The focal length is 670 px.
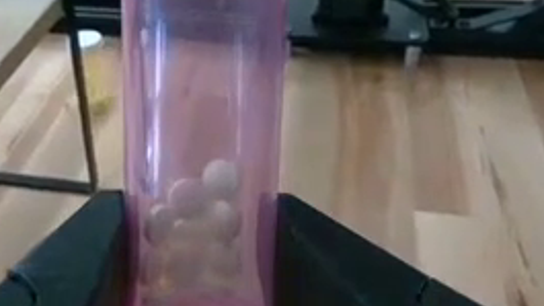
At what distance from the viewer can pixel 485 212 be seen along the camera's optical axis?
0.442 meters

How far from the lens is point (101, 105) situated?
52.6 centimetres

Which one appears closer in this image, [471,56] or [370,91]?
[370,91]

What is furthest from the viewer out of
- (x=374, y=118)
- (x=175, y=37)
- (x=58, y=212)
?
(x=374, y=118)

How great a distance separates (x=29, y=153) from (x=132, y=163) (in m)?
0.413

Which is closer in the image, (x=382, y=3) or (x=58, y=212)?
(x=58, y=212)

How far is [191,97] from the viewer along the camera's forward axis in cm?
9.1

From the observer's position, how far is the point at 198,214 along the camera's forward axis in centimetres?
9.4

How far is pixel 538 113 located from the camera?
1.741 ft

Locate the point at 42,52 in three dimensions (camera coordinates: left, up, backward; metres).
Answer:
(0.217, 0.095, -0.601)

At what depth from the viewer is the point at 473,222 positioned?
435 mm

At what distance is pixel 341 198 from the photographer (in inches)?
17.69

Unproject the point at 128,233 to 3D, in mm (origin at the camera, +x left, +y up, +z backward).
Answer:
(21, -12, -96)

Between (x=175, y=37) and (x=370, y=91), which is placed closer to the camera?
(x=175, y=37)

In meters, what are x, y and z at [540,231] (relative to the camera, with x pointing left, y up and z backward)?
(-0.155, -0.045, -0.431)

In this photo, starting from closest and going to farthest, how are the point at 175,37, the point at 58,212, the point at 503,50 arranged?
the point at 175,37 < the point at 58,212 < the point at 503,50

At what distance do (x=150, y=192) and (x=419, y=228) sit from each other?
0.353 m

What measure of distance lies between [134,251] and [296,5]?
54.2cm

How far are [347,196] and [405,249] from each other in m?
0.053

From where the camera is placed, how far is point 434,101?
54.1 centimetres

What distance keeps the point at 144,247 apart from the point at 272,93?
0.029m

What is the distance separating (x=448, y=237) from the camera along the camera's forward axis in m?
0.424

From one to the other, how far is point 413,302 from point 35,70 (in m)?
0.554
